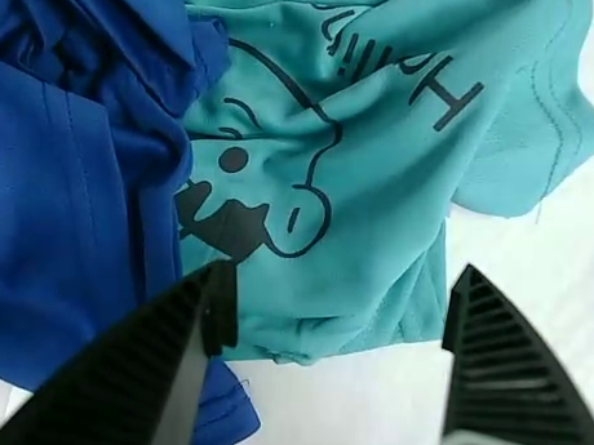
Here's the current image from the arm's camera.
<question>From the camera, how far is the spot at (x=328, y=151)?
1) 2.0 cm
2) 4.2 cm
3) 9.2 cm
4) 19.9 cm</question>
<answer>4</answer>
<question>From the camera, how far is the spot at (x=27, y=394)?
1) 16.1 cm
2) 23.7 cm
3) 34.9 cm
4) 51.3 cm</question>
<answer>2</answer>
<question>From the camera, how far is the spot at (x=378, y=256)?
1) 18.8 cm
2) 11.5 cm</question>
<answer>1</answer>
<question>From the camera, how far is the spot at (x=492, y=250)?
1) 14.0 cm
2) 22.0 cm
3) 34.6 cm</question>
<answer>2</answer>
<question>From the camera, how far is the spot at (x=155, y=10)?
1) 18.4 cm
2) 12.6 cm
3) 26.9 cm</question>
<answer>1</answer>
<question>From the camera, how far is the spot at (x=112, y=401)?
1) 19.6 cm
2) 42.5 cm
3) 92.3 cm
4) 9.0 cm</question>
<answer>4</answer>
